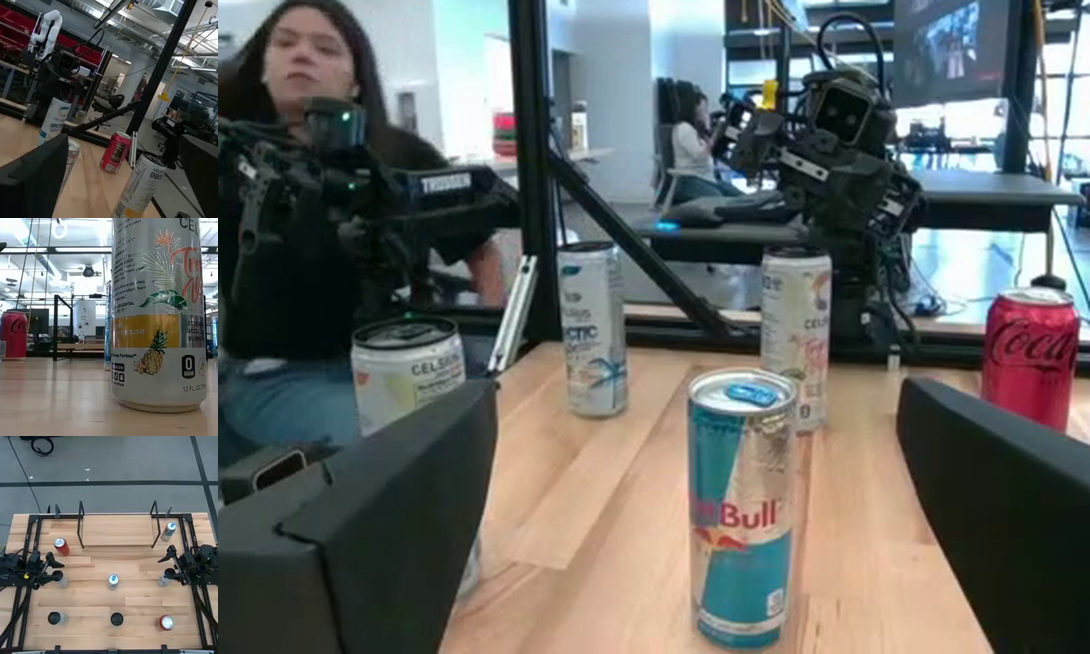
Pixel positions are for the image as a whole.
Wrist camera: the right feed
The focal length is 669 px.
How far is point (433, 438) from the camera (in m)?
0.083
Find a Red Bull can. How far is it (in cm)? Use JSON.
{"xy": [740, 507], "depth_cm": 31.3}
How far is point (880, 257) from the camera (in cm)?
70.3
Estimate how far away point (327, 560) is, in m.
0.061
